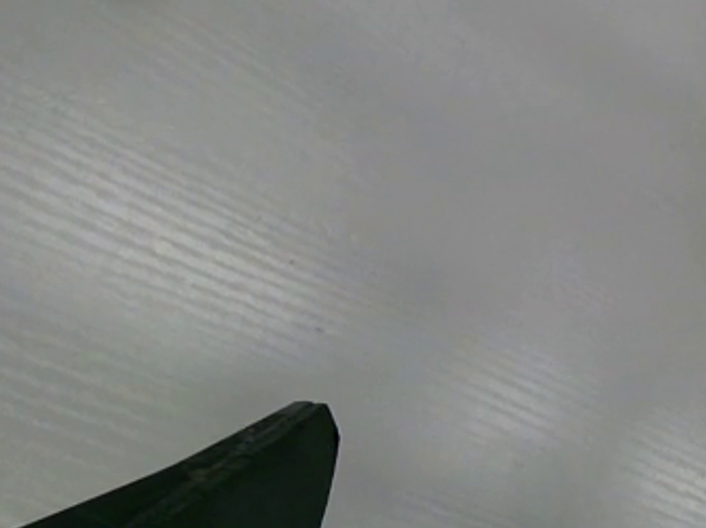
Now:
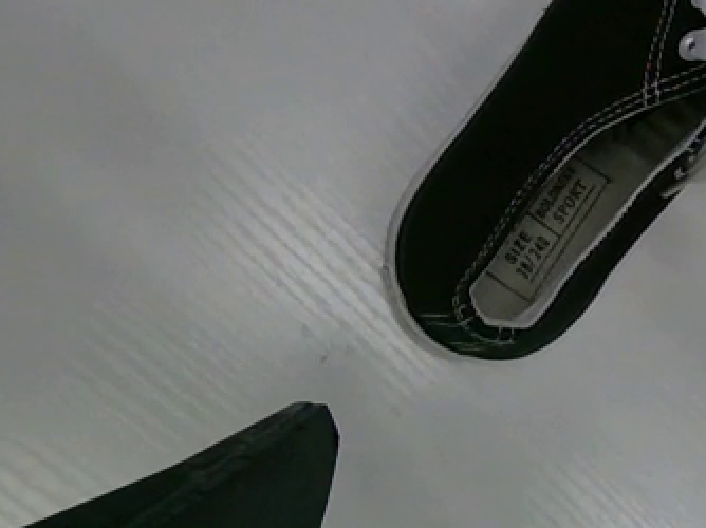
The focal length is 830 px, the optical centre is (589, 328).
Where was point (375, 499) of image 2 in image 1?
[35, 140]
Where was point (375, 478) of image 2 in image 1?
[28, 116]
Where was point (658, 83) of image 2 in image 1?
out of view
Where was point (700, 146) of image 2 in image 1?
out of view
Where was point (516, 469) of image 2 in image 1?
[200, 87]
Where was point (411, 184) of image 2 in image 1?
out of view
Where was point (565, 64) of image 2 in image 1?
out of view
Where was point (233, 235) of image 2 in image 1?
out of view
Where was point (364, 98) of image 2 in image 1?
out of view
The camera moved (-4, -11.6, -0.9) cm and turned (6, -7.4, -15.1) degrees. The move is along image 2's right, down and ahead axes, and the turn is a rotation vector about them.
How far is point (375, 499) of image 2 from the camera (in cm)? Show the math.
Match in image 1: (35, 140)
Lens distortion: too large to triangulate
Depth by eye ≈ 26.0 cm
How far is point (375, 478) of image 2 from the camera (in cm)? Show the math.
Match in image 1: (28, 116)
Lens distortion: too large to triangulate
Depth by eye ≈ 26.0 cm
